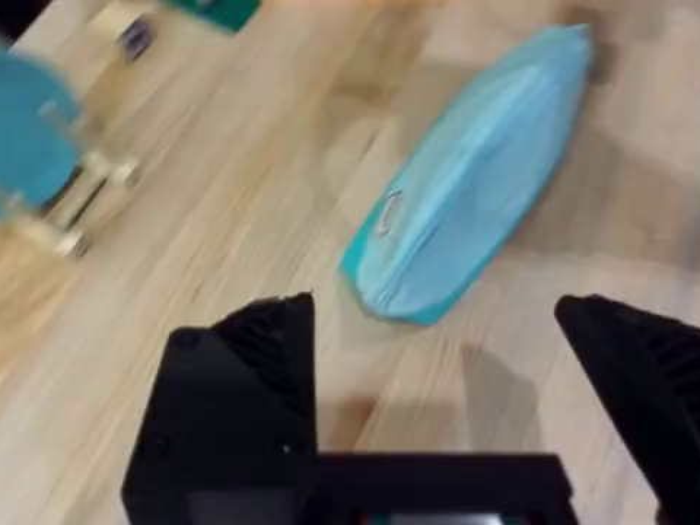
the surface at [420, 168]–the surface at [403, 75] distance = 0.16 m
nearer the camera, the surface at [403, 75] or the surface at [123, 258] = The surface at [123, 258]
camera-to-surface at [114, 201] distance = 0.39 m
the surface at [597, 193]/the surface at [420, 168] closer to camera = The surface at [420, 168]
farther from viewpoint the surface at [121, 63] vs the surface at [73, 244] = The surface at [121, 63]
